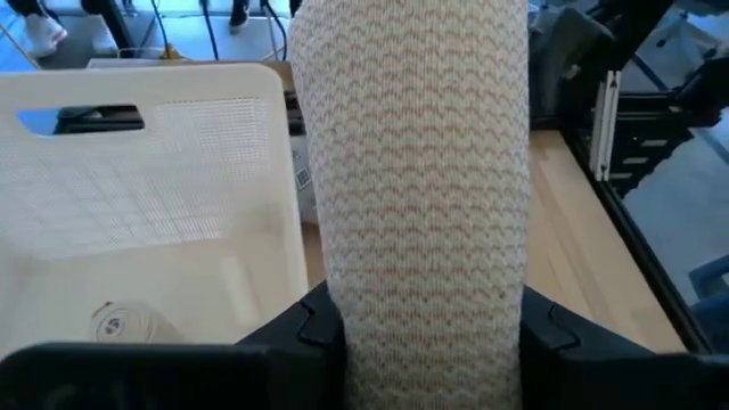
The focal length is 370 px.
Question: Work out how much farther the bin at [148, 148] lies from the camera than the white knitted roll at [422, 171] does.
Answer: Approximately 24 cm.

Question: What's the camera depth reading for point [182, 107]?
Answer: 28 cm or so.

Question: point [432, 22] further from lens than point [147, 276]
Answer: Nope.

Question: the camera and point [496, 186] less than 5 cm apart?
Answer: Nope.

